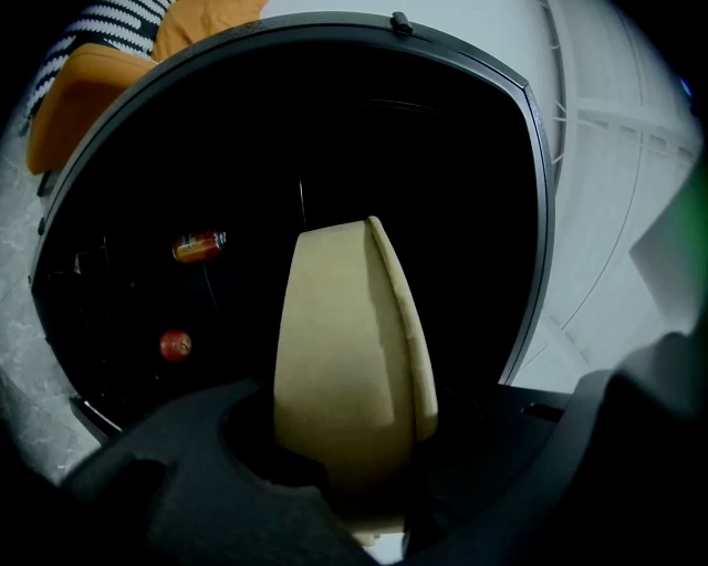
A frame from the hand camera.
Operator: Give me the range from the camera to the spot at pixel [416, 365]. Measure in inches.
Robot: Maybe 2.7 inches.
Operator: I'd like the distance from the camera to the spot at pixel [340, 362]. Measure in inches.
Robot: Approximately 3.0 inches.
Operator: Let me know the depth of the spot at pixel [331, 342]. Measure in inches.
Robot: Around 3.3 inches.
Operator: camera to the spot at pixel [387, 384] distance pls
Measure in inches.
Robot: Somewhere near 2.7 inches.
